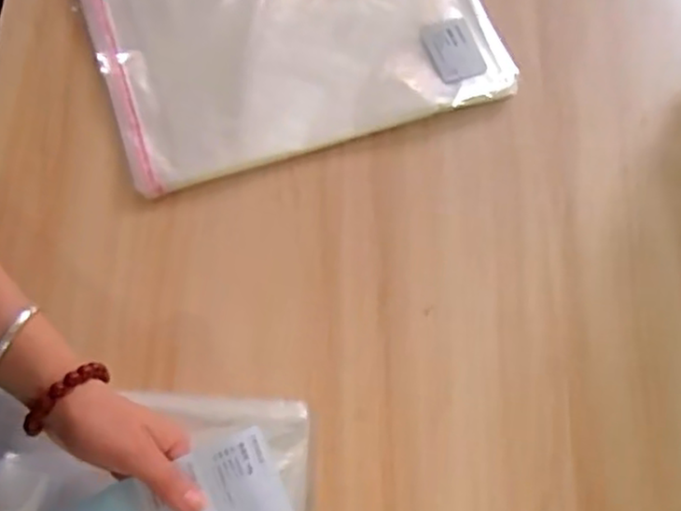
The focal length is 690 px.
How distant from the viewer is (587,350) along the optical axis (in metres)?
0.541

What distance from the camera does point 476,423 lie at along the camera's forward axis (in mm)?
504

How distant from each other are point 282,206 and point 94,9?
25.3cm

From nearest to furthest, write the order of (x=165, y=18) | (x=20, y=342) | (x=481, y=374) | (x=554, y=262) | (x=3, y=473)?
1. (x=20, y=342)
2. (x=3, y=473)
3. (x=481, y=374)
4. (x=554, y=262)
5. (x=165, y=18)

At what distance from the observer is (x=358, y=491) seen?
48.2cm

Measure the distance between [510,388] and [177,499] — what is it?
0.260 meters

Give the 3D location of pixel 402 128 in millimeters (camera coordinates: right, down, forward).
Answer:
(54, -111, 611)

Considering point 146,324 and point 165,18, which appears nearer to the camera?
point 146,324

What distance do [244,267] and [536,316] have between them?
235mm

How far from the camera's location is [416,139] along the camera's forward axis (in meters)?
0.609

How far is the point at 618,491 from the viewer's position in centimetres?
49.2

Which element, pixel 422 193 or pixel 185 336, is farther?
pixel 422 193

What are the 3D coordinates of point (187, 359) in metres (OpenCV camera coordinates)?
(-0.117, 0.080, 0.515)

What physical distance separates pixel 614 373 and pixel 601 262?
96 mm

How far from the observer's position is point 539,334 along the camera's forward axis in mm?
539

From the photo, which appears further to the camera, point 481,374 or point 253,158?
point 253,158

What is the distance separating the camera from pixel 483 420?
0.505 meters

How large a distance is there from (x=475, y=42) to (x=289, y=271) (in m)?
0.279

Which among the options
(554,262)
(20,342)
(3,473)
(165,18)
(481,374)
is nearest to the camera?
(20,342)

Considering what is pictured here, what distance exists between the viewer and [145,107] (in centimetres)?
58.5

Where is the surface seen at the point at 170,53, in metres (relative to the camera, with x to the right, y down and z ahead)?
(-0.151, -0.177, 0.613)

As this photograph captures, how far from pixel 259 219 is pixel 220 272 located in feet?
0.181

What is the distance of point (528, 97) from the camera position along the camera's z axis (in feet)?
2.101
